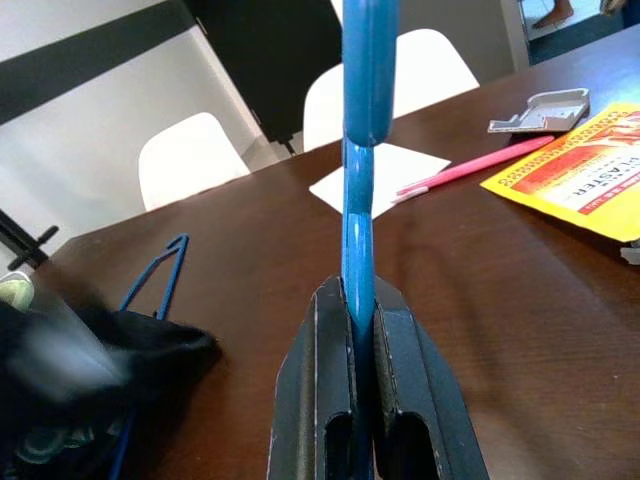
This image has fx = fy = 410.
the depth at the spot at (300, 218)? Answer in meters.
0.442 meters
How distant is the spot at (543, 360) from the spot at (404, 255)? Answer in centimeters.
12.5 centimeters
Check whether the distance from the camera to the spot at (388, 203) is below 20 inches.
yep
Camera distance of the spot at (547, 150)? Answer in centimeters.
31.3 centimeters
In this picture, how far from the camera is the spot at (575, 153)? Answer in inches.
11.3 inches
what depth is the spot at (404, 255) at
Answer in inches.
11.8 inches
